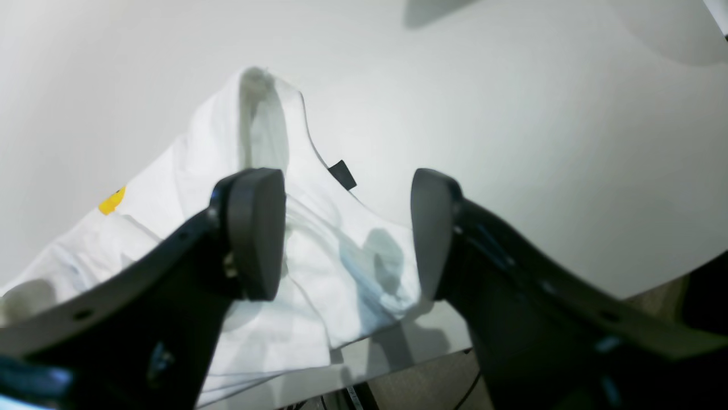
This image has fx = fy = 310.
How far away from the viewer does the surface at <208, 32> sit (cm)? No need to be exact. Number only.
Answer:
26
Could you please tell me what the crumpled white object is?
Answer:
A piece of clothing, likely a t-shirt.
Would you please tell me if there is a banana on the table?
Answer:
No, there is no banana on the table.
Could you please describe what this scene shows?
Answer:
A rumpled white cloth garment lies on a smooth, pale grey table, with a small black tag and a yellow patch visible on it. Two dark gripper fingers reach in from the bottom of the view, on either side of part of the fabric. Beyond the table's edge, a darker floor and some cables can be seen.
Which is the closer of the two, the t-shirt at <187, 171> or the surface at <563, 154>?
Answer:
surface at <563, 154>
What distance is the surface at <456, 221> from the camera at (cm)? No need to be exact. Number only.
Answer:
8
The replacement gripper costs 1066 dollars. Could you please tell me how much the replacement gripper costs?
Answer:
The replacement gripper costs 1066 dollars.
